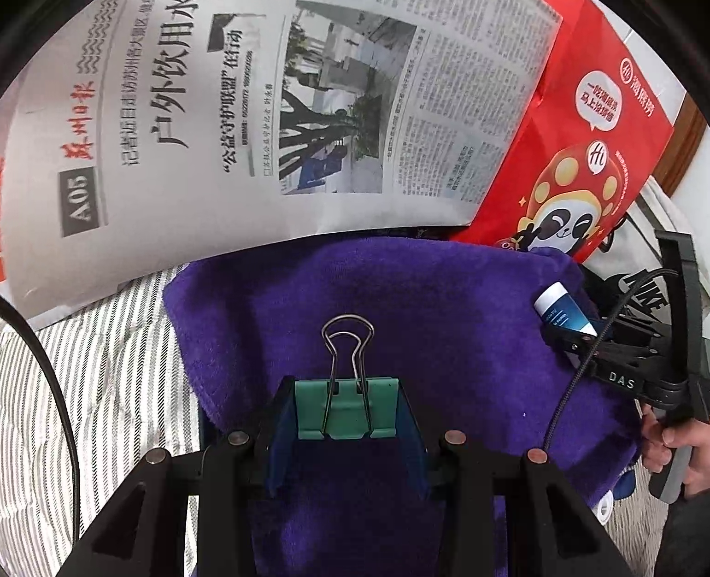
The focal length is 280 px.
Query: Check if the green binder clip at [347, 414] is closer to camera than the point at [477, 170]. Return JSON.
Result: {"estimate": true}
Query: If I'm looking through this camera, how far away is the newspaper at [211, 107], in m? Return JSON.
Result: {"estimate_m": 0.089}
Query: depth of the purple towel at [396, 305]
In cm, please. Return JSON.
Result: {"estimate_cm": 19.0}
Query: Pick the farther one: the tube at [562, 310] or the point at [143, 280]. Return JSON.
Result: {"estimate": "tube at [562, 310]"}
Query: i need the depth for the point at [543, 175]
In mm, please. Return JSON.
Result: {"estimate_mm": 181}
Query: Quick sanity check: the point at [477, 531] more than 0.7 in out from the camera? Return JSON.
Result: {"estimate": true}
